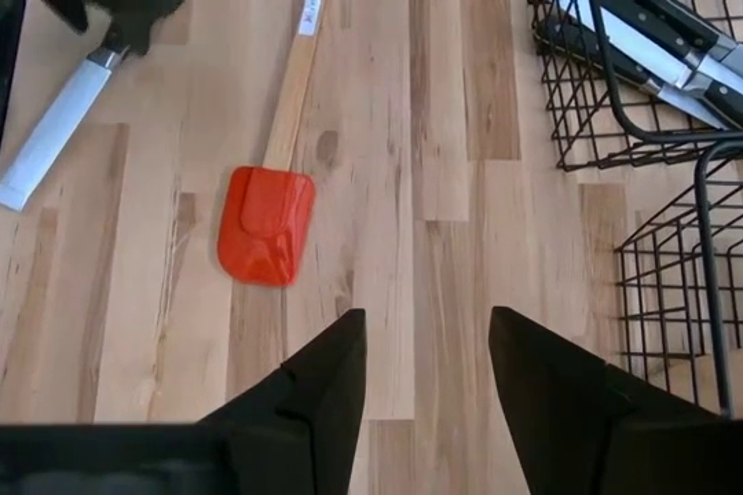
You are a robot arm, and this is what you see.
> What direction, left or right, puts the gripper in line with the wooden spatula at (268, 201)?
left
> How far is the wooden spatula at (268, 201) in front of your fingers, counting only the direction they point in cm? Round it.
22
